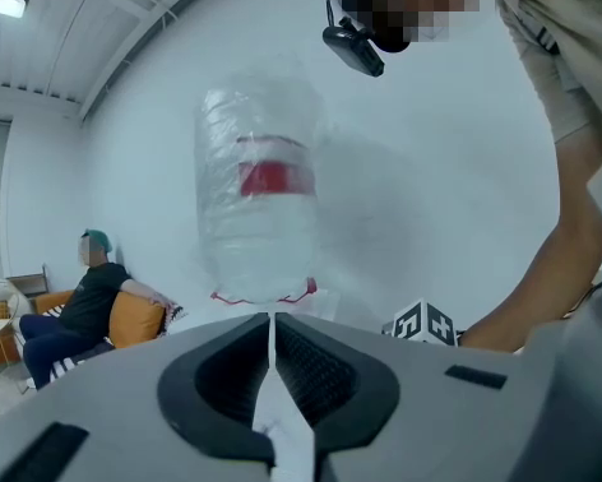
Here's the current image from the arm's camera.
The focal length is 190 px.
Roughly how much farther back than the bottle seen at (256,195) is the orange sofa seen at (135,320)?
approximately 17.1 inches

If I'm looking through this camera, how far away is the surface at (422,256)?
approximately 19.9 inches

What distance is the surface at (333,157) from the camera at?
approximately 21.4 inches

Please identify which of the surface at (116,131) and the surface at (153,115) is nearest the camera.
the surface at (153,115)

